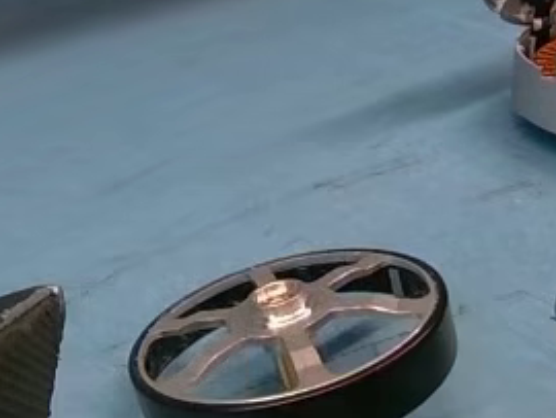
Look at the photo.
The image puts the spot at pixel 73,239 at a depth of 11.8 inches.
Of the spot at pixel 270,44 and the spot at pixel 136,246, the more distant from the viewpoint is the spot at pixel 270,44.
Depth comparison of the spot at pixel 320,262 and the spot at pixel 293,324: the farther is the spot at pixel 320,262.
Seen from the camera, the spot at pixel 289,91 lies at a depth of 15.8 inches.
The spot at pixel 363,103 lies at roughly 15.1 inches from the camera.
